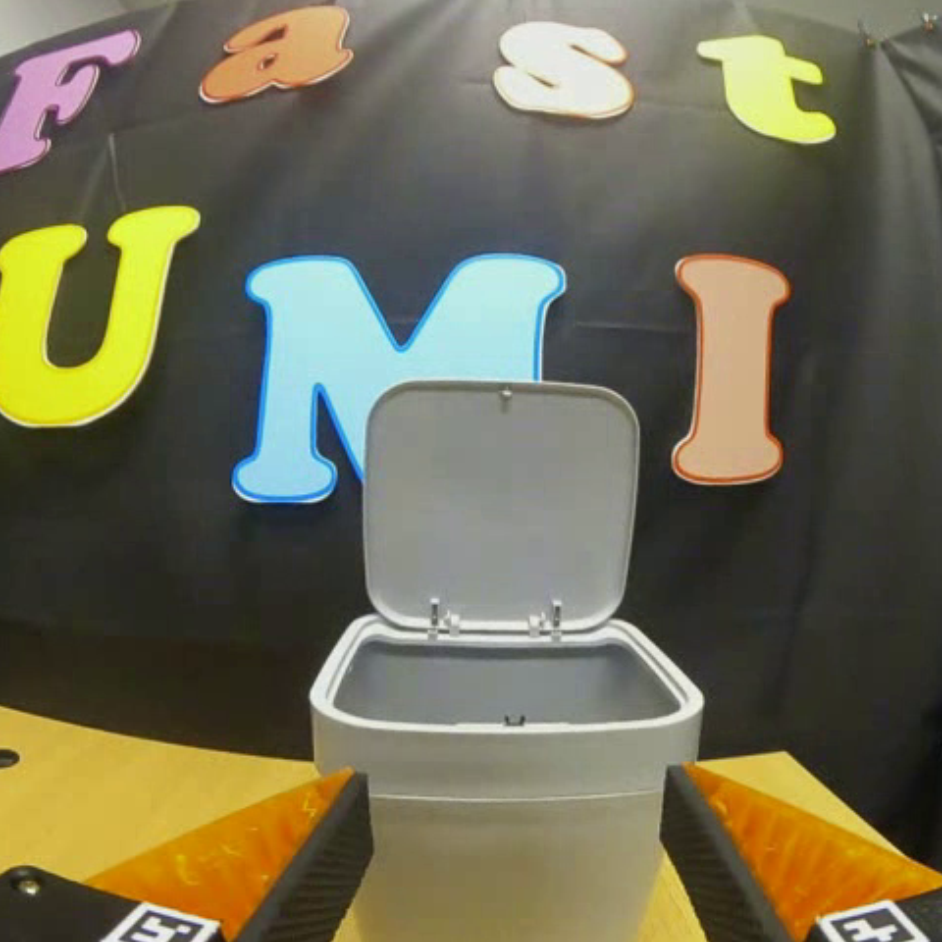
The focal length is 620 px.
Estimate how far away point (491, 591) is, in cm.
45.3
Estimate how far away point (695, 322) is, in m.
0.65
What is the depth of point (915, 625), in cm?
68.8
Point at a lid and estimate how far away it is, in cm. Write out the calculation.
Position in the image: (499, 458)
Edge pixels: (363, 502), (632, 510)
Apparent span = √((632 − 363)² + (510 − 502)²) = 269 px
True span ≈ 19.0 cm
Distance from the camera = focal length × true span ÷ apparent span = 620 × 19.0 ÷ 269 = 43.8 cm
